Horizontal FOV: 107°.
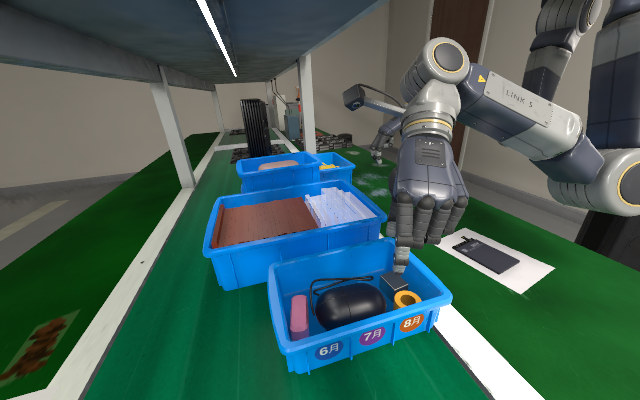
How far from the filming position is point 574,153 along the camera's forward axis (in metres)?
0.315

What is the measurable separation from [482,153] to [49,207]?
4.839 m

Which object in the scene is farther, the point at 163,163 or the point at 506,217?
the point at 163,163

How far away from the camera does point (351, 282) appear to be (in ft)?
1.246

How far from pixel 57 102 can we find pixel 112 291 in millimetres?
4151

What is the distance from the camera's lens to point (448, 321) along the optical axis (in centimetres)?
31.2

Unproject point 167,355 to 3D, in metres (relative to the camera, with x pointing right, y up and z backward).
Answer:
(-0.186, -0.190, -0.291)

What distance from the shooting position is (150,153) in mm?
3475

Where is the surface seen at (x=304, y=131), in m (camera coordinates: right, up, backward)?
(-0.057, 0.252, -0.876)

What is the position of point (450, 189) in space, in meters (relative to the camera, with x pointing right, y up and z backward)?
(0.135, 0.011, -0.247)

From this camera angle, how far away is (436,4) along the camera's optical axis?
2777mm

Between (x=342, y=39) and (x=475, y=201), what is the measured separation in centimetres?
384.1

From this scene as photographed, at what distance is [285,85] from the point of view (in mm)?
3624

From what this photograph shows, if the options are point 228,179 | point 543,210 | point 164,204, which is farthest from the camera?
point 543,210

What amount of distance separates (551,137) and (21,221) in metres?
3.949

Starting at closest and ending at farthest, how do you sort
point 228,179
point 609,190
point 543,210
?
point 609,190 < point 228,179 < point 543,210

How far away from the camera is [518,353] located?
271 millimetres

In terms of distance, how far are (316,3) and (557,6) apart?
72.3 cm

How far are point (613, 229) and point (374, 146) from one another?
0.587m

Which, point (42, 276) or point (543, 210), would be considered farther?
point (543, 210)

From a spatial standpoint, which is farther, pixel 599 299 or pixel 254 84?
pixel 254 84

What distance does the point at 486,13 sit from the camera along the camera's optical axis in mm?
2250

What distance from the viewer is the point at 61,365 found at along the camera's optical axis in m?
0.287
